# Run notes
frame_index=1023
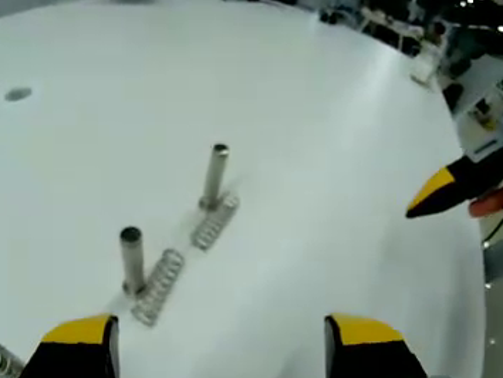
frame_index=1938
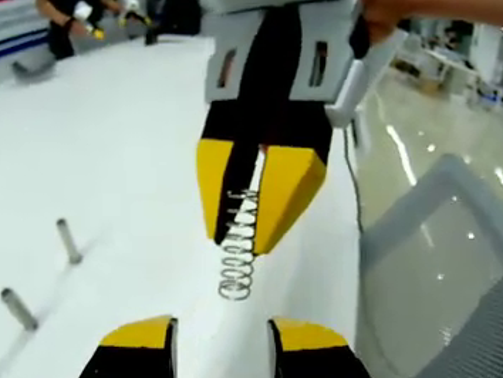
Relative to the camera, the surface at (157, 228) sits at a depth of 13.6 in.
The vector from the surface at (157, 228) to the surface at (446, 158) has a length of 13.8 in.
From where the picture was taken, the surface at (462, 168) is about 10.6 in away.
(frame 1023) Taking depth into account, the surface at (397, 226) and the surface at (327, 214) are 3.3 in apart.
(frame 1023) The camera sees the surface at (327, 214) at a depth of 10.8 in.
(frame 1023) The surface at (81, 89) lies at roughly 12.7 in from the camera.
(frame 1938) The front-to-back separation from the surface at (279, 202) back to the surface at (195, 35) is 80.1 in.
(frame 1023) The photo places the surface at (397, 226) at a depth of 11.3 in.
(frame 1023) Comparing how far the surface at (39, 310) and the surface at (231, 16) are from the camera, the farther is the surface at (231, 16).
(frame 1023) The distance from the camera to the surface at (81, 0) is 29.0 in.
